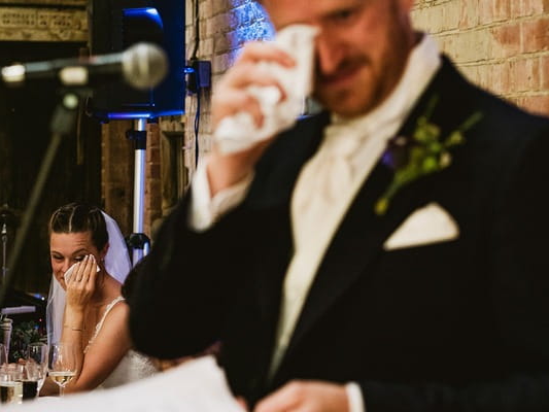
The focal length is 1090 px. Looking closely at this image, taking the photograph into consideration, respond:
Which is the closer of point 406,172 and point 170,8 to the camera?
point 406,172

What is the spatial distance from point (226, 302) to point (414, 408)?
36 centimetres

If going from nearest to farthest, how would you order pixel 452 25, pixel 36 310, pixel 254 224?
pixel 254 224 < pixel 452 25 < pixel 36 310

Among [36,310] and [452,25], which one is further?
[36,310]

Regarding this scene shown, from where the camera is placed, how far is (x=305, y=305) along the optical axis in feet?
4.27

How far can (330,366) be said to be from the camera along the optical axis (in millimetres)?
1279

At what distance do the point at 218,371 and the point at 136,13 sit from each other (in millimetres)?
4466

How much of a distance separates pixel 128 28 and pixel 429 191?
453 cm

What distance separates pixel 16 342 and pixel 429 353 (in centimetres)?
298

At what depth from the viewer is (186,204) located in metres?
1.38

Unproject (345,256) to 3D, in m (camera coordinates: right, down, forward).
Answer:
(0.08, 0.06, 1.28)

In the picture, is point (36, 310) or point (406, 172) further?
point (36, 310)

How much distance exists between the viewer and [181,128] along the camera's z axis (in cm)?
741

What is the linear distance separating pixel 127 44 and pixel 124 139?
334cm

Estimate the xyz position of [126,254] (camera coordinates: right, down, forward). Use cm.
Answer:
(-64, 21, 471)

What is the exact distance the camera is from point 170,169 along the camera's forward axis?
763 cm

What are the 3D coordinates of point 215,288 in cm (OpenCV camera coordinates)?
(-8, 11, 144)

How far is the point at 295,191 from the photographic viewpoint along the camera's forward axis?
4.62 ft

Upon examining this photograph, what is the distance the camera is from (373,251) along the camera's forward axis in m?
1.25

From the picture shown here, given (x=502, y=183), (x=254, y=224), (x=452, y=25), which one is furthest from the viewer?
(x=452, y=25)

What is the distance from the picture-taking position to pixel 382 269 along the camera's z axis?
4.10 feet

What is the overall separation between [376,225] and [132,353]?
2841 mm

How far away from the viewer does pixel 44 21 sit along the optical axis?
930 centimetres
